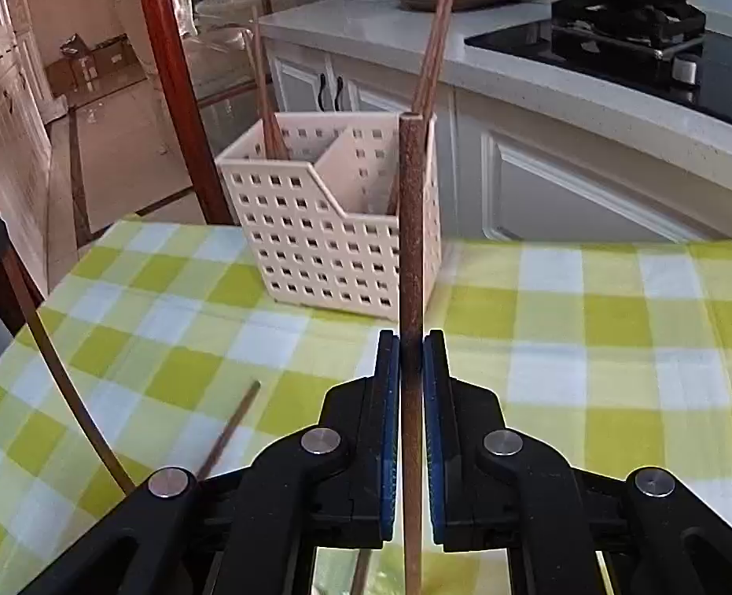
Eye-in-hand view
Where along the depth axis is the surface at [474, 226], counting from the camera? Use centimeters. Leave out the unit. 81.9
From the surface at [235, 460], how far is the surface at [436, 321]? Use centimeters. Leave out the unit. 19.2
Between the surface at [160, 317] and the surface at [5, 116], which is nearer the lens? surface at [160, 317]
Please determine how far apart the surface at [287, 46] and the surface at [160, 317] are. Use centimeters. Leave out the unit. 89.7
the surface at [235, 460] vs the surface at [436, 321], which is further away surface at [436, 321]
